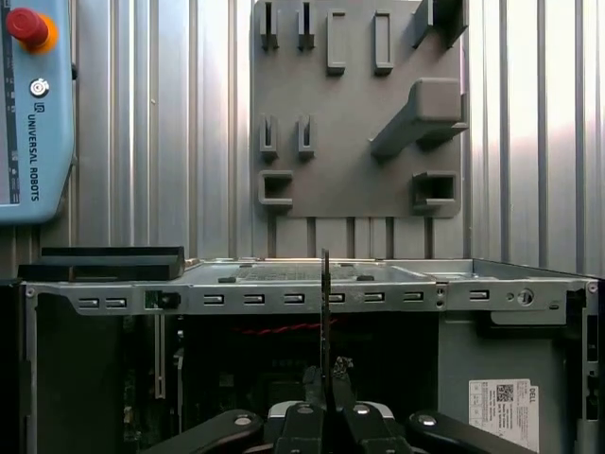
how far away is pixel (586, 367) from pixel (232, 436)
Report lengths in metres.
Around 0.220m.
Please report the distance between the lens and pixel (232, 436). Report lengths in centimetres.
Around 9.5cm.
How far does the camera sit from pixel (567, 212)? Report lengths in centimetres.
37.8cm.
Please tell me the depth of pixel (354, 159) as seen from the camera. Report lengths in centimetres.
I'd say 37.0cm.
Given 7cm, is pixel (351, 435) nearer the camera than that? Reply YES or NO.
NO.
